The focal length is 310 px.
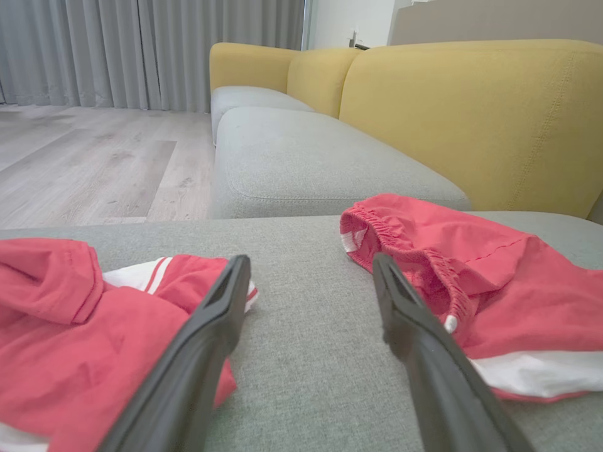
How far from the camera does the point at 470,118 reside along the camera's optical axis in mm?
771

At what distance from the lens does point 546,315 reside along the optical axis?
0.220 metres

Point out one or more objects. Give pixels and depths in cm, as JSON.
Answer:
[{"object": "yellow backrest", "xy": [492, 120], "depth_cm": 70.7}, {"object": "garment", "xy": [503, 294], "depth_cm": 23.2}]

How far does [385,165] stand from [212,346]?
0.699 meters

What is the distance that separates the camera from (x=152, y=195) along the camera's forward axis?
4.284ft

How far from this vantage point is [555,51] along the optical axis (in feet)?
1.980

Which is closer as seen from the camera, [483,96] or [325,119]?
[483,96]

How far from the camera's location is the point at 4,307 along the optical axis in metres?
0.169

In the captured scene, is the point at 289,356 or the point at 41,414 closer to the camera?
the point at 41,414

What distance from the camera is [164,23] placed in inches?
114.02

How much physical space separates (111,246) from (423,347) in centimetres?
31.5

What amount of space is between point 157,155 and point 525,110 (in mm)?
1765

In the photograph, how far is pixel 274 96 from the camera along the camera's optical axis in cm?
200.8

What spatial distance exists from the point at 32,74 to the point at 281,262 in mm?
3744

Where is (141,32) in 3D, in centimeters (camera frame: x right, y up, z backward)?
(-146.9, 178.0, -287.7)

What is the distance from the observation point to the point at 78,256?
0.689ft

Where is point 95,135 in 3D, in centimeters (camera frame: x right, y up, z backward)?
(-138.5, 61.1, -209.4)

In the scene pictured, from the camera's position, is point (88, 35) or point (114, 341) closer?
point (114, 341)
